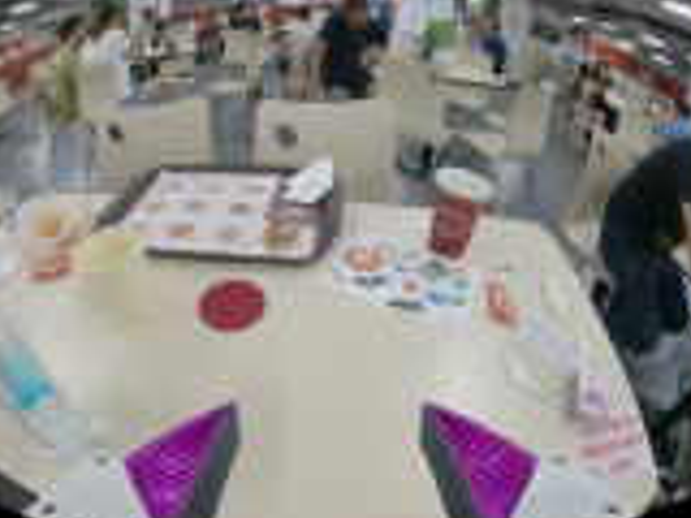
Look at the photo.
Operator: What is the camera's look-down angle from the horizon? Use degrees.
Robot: 39 degrees.
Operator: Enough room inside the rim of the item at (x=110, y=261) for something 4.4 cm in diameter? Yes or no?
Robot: Yes.
